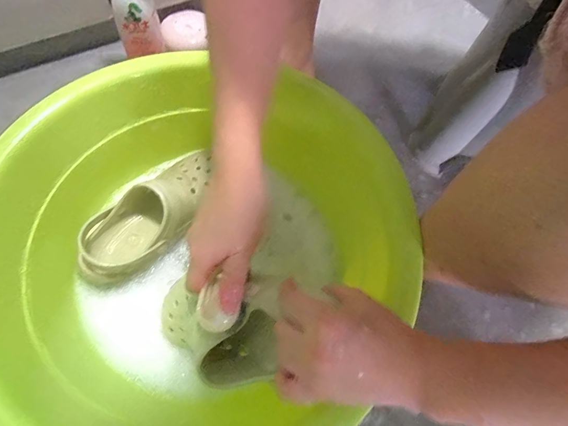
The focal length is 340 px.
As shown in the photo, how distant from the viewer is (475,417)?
224 millimetres

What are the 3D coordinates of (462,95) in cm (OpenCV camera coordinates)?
(27.8, -18.3, 53.5)

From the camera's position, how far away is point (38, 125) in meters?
0.378

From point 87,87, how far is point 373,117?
50.6 centimetres

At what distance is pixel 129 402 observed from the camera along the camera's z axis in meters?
0.346

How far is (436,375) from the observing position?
23.9cm

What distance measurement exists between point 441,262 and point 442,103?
37.2 centimetres

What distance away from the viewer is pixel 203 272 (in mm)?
309

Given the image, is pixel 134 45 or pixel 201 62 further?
pixel 134 45

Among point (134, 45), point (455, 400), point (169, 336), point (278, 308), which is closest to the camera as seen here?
point (455, 400)

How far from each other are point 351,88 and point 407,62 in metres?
0.154

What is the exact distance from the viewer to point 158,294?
51.3cm

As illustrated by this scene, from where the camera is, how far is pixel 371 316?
255 millimetres

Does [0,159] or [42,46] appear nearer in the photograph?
[0,159]

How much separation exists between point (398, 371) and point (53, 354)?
34.4 cm

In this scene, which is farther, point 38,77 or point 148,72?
point 38,77

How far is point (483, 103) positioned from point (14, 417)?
657 millimetres

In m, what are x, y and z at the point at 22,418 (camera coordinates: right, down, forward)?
(-0.230, 0.180, 0.287)

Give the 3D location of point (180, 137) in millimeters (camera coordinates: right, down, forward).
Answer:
(-167, -121, 535)

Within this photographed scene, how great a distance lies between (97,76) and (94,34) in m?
0.358

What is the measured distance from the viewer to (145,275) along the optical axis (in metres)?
0.449

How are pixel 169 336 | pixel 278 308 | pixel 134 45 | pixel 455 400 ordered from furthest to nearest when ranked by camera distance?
pixel 134 45, pixel 169 336, pixel 278 308, pixel 455 400

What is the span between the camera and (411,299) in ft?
1.022
